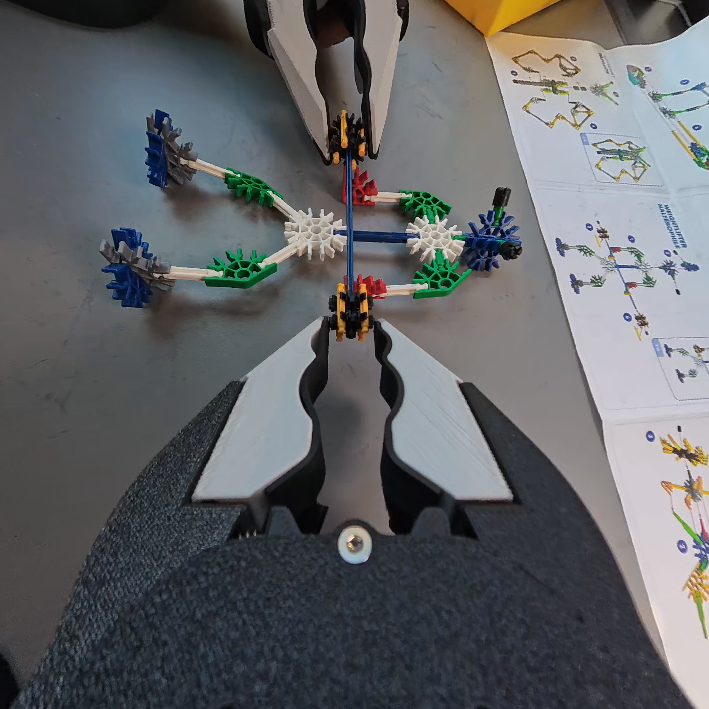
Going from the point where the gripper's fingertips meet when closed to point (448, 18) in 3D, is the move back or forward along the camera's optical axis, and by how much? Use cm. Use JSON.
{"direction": "forward", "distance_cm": 13.2}

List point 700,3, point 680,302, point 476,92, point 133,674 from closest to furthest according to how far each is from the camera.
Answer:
point 133,674, point 680,302, point 476,92, point 700,3

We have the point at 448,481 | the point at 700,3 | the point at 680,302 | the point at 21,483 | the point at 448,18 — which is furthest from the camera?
the point at 700,3

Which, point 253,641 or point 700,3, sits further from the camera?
point 700,3

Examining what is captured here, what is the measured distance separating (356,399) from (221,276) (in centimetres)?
9.8

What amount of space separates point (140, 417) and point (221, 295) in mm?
76

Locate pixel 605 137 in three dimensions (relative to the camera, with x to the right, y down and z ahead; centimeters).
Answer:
(22.6, -19.6, 26.9)

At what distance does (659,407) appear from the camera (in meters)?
0.197

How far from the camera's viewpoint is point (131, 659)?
0.040 m

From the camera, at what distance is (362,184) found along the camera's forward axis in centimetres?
19.4

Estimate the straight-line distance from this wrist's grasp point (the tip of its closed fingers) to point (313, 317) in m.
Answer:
0.036

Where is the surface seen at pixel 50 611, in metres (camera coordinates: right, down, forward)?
(-0.124, 0.105, 0.121)

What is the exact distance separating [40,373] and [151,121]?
0.140 meters

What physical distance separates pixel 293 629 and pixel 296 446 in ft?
0.119

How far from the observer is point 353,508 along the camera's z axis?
0.151 metres

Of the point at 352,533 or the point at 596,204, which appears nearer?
the point at 352,533

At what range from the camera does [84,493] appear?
5.30 inches

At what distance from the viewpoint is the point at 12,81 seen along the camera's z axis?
0.621 feet

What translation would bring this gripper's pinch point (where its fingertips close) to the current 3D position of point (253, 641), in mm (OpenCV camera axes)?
(-14, 54, -111)

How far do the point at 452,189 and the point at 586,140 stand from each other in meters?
0.154

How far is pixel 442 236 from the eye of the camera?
18.9 centimetres

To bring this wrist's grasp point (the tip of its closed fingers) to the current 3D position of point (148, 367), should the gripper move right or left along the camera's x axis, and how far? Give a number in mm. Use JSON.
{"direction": "left", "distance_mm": 107}

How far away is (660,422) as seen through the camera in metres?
0.194

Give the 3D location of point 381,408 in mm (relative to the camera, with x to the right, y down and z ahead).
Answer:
(15, 31, 169)

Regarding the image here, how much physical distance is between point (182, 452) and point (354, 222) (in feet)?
0.580

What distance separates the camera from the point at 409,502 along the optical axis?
72 mm

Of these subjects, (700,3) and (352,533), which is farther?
(700,3)
